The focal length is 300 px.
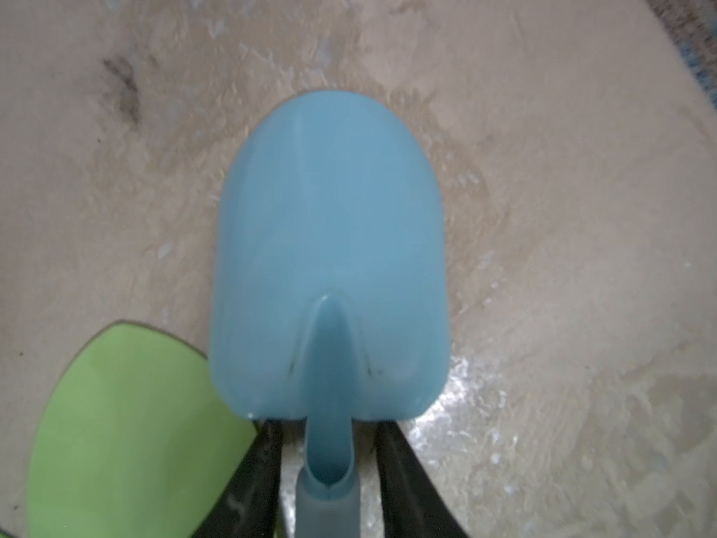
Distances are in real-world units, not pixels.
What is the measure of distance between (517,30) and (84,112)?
137 millimetres

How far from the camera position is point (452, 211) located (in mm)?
100

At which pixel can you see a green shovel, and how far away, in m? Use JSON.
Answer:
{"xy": [130, 419], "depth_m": 0.093}

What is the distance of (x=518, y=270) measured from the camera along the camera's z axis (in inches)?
4.05

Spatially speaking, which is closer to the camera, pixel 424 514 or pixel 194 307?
pixel 424 514

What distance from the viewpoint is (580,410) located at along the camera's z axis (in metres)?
0.108

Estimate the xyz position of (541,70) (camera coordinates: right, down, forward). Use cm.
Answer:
(5.7, -5.9, 10.1)

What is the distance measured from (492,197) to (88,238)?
129mm

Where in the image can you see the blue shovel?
(330, 241)

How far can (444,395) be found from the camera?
0.336 feet

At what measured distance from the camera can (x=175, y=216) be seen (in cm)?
9.0

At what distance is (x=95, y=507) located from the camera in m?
0.093

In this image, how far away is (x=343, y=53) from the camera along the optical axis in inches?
3.64

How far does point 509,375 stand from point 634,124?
0.280 feet

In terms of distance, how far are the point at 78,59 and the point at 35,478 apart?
0.126m

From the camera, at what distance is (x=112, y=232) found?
0.088m

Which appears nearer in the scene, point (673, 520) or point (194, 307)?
point (194, 307)

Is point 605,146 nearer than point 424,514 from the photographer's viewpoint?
No

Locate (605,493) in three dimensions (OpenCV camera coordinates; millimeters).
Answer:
(82, 70, 110)
